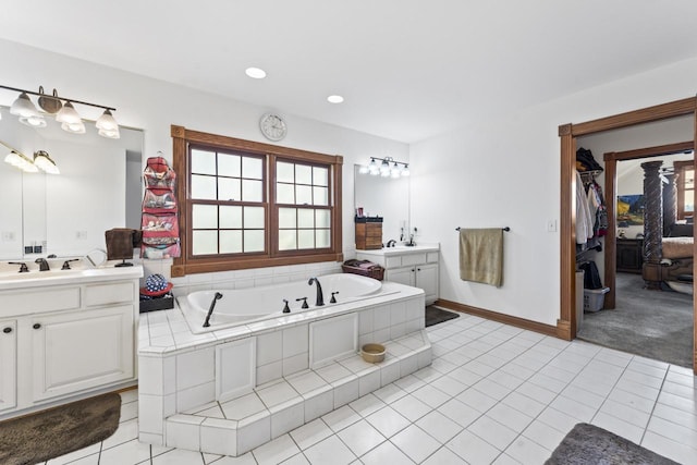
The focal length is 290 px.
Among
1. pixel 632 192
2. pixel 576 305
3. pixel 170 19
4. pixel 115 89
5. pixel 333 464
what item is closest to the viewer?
pixel 333 464

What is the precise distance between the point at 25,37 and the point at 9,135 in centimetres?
72

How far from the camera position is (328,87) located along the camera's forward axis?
9.28 ft

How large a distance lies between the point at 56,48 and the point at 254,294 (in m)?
2.55

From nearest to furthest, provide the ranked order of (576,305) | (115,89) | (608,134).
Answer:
(115,89) → (576,305) → (608,134)

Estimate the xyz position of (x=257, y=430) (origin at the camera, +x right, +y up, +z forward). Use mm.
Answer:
(-514, -1120, 1631)

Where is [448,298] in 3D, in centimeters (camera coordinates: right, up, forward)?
(147, -98, 425)

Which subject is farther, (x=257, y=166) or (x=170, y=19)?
(x=257, y=166)

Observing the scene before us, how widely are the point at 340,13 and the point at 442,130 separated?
2696 mm

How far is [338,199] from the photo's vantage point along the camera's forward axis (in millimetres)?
3912

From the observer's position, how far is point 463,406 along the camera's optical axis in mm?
1983

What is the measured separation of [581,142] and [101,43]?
17.7ft

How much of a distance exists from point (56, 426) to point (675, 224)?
377 inches

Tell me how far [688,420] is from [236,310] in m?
3.44

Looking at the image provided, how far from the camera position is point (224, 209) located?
3.17m

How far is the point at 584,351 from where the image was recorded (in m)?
2.81

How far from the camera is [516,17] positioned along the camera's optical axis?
1.87m

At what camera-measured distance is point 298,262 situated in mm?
3539

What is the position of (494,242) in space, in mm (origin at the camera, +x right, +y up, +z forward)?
(1831, -122, 3607)

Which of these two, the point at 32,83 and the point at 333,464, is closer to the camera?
the point at 333,464

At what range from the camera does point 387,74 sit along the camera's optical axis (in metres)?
2.59

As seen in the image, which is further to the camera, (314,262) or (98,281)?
(314,262)

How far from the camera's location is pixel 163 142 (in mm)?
2705
